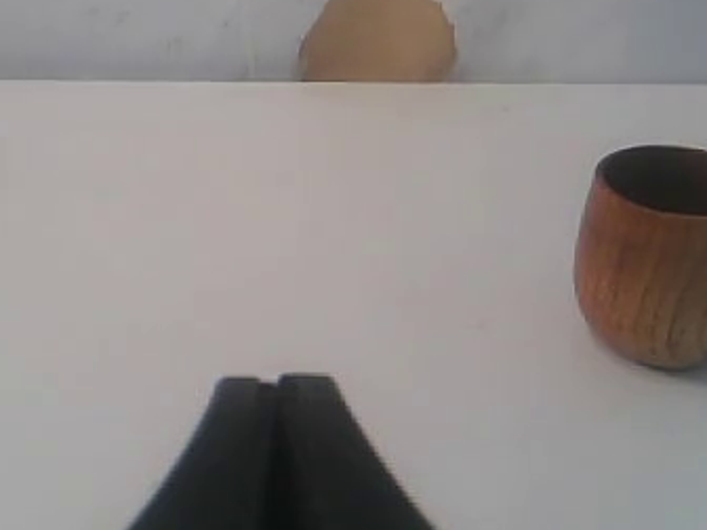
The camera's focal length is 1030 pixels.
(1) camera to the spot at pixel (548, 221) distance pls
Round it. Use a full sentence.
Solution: From the lens, the spot at pixel (548, 221) is about 57 cm away.
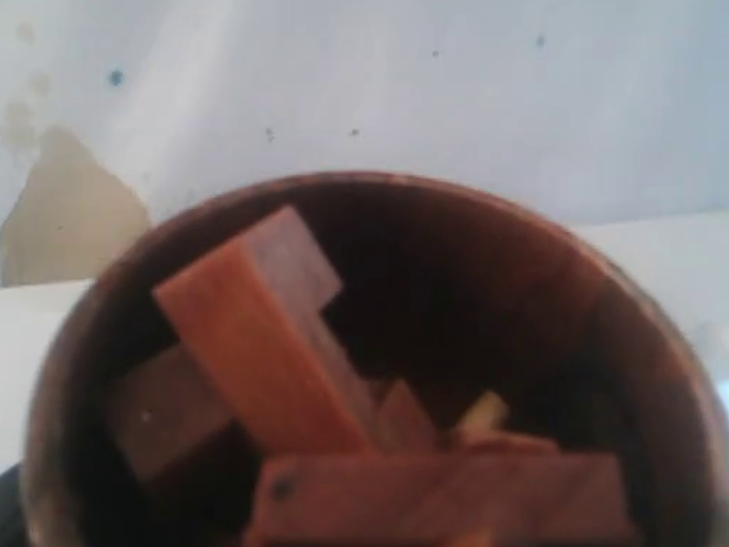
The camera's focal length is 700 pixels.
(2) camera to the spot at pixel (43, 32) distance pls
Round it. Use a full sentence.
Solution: From the lens, the spot at pixel (43, 32) is about 47 cm away.
